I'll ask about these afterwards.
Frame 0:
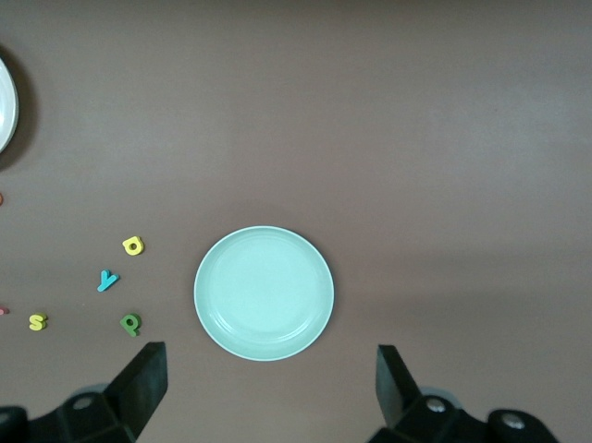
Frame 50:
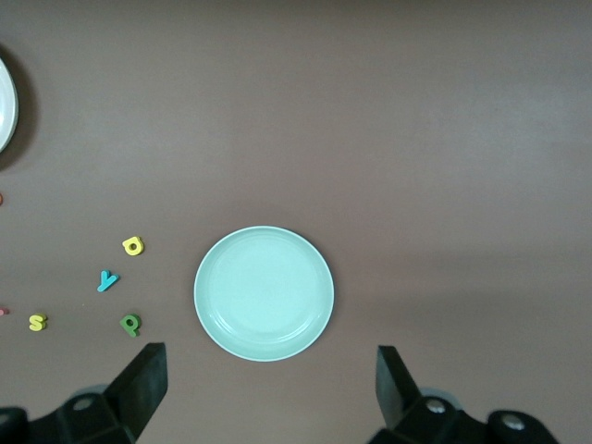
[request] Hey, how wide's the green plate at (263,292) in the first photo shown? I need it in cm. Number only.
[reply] 20.0
